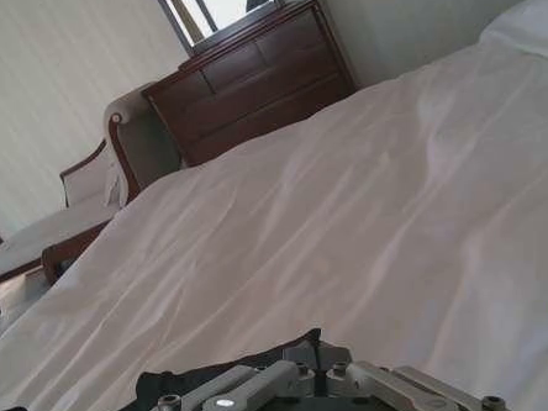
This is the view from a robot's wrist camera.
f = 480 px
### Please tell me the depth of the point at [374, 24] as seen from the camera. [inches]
121.5 inches

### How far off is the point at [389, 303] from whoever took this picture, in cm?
45.4 centimetres

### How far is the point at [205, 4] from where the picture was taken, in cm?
317.0 centimetres

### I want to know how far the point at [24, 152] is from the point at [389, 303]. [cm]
399.6 centimetres

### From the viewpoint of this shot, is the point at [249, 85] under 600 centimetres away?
yes

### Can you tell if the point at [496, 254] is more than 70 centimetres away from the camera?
no

